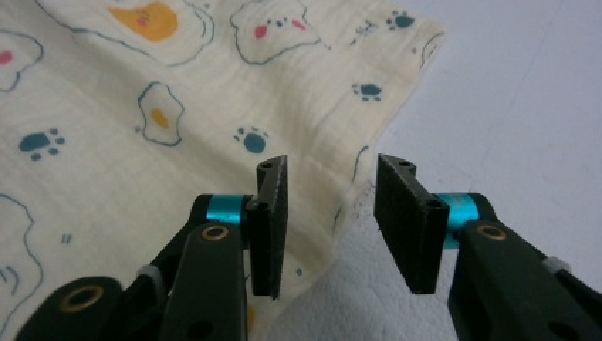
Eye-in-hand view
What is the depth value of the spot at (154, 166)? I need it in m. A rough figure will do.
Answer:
0.12
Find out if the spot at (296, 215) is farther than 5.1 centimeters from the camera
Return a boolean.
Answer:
True
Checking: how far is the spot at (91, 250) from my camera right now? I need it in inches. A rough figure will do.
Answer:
4
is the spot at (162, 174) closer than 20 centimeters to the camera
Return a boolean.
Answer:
True
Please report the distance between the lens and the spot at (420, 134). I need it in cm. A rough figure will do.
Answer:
15
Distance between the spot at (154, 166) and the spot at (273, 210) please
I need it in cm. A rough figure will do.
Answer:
7
